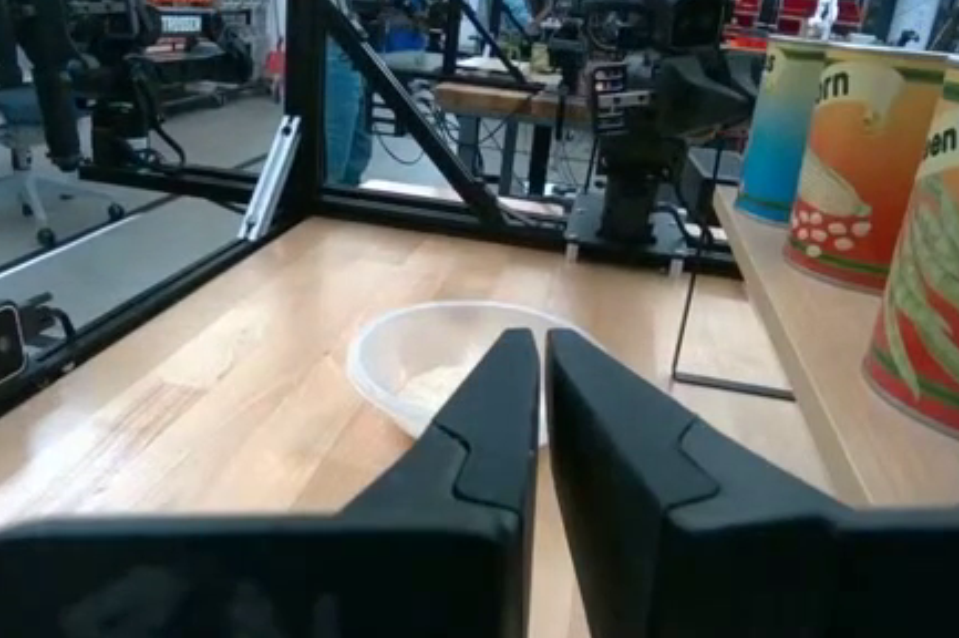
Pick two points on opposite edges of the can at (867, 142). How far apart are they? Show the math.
True span ~ 9.8 cm
Edges: (836, 283), (888, 49)
Span in pixels = sqrt((888 - 836)**2 + (283 - 49)**2) = 240 px
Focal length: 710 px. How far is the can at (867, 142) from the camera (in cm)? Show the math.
Depth = focal length * true span / span in pixels = 710 * 9.8 / 240 = 29.0 cm
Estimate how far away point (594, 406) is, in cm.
8.0
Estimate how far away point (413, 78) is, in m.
2.117
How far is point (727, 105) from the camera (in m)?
0.517
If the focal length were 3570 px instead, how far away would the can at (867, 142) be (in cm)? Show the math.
Depth = focal length * true span / span in pixels = 3570 * 9.8 / 240 = 145.8 cm
